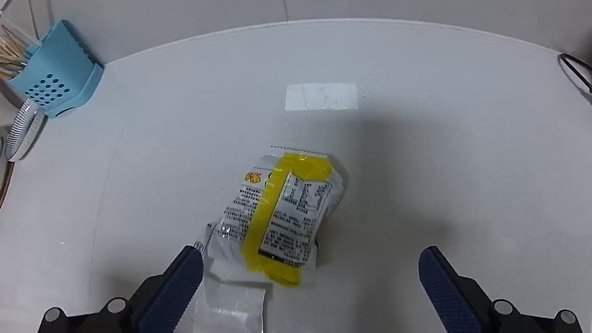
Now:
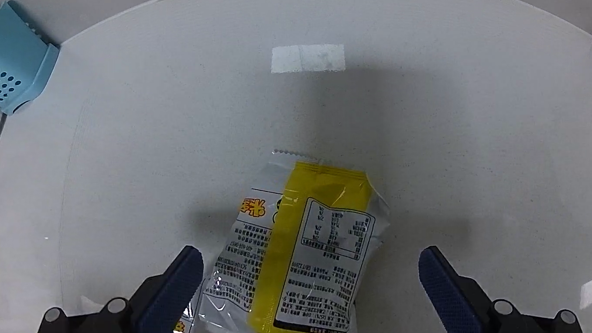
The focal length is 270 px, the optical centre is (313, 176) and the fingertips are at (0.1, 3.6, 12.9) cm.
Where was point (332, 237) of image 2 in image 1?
[303, 197]
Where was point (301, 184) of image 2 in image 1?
[286, 165]
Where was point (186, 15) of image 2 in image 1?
[212, 53]
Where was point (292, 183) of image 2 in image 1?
[280, 164]
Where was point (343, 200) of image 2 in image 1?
[313, 174]
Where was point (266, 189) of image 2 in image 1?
[263, 167]
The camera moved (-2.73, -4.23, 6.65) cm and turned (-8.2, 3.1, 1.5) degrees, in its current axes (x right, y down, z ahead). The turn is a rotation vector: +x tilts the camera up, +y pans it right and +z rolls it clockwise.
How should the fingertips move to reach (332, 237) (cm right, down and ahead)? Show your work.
Same point in image 1: (303, 197)
Lens distortion: small
Corrected for the turn = (303, 197) rotated by (8.2, -3.1, -1.5) degrees = (288, 159)
Parallax in y = 159 - 237 = -78 px
Pixels from centre = 159 - 176 = -17 px
Depth = (focal length * move down - pixels from centre * move ahead) / parallax = (270 * (-4.23) - (-17) * 6.65) / (-78) = (-1142.1 - (-113.05)) / (-78) = -1029.05 / (-78) = 13.2 cm
Right of the camera = (x - centre x) * depth / focal length = (332 - 313) * 13.2 / 270 = 0.9 cm
Down from the camera = (y - centre y) * depth / focal length = (237 - 176) * 13.2 / 270 = 3.0 cm
Offset = (right, down, depth) - fingertips = (0.9, 3.0, 13.2) - (0.1, 3.6, 12.9) = (0.8, -0.6, 0.3) cm
Between the fingers? yes
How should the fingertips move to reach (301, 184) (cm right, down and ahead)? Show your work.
Same point in image 1: (286, 165)
Lens distortion: small
Corrected for the turn = (286, 165) rotated by (8.2, -3.1, -1.5) degrees = (270, 127)
Parallax in y = 127 - 184 = -57 px
Pixels from centre = 127 - 176 = -49 px
Depth = (focal length * move down - pixels from centre * move ahead) / parallax = (270 * (-4.23) - (-49) * 6.65) / (-57) = (-1142.1 - (-325.85)) / (-57) = -816.25 / (-57) = 14.3 cm
Right of the camera = (x - centre x) * depth / focal length = (301 - 313) * 14.3 / 270 = -0.6 cm
Down from the camera = (y - centre y) * depth / focal length = (184 - 176) * 14.3 / 270 = 0.4 cm
Offset = (right, down, depth) - fingertips = (-0.6, 0.4, 14.3) - (0.1, 3.6, 12.9) = (-0.7, -3.2, 1.4) cm
Between the fingers? no
